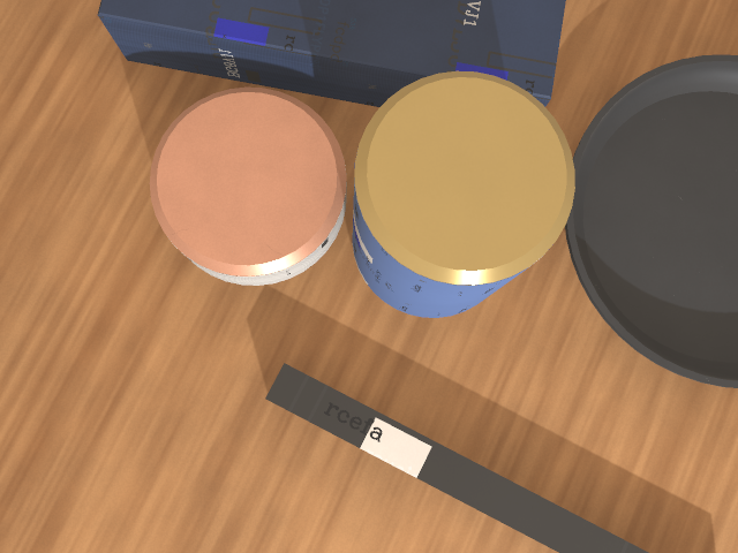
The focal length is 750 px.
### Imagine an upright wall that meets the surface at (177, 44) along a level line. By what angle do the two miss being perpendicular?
About 90 deg.

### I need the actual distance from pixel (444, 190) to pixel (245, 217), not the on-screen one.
About 10.7 cm.

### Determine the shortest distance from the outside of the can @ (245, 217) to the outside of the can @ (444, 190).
About 0.5 cm.

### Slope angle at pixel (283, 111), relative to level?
About 0 deg.

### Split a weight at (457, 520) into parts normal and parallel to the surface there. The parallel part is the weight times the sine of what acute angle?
About 0 deg.

